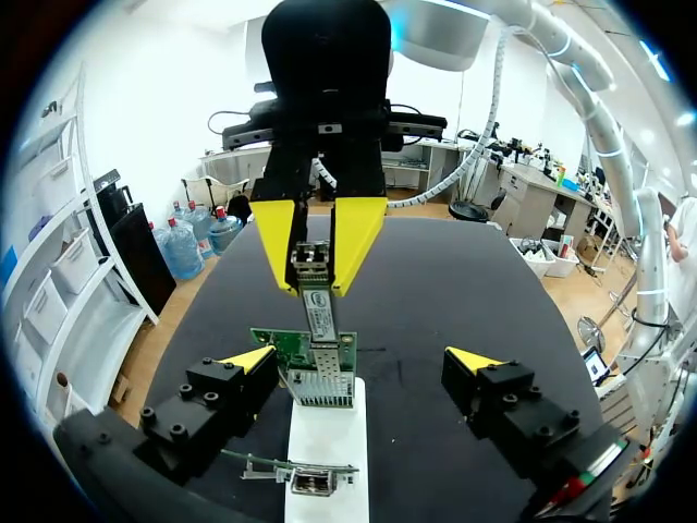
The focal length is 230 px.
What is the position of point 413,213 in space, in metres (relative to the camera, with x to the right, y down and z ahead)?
(0.573, -0.569, 2.347)

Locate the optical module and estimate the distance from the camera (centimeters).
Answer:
[317,308], 11.7 centimeters

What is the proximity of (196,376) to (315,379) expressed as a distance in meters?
0.116

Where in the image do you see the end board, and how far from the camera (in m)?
[306,351], 0.140 m

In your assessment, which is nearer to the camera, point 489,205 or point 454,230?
point 454,230

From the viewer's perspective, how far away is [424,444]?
18.4 cm

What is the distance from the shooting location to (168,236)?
1213mm

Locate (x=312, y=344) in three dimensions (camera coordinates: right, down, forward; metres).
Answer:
(-0.029, 0.049, 0.135)

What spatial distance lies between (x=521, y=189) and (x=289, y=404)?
1.945 metres

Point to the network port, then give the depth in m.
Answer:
[323,381], 0.165 m

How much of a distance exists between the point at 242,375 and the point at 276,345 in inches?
2.60

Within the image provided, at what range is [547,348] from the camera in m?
0.262

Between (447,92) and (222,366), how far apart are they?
9.943 feet

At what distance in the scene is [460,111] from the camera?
6.857 feet

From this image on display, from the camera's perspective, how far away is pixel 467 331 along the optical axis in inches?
11.93

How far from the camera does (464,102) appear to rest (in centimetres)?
201.8

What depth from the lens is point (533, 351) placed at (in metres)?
0.263

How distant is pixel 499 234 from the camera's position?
1.732 ft

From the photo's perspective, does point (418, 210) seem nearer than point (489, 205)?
No

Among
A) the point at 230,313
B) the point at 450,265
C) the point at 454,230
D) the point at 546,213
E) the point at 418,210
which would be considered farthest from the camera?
the point at 418,210
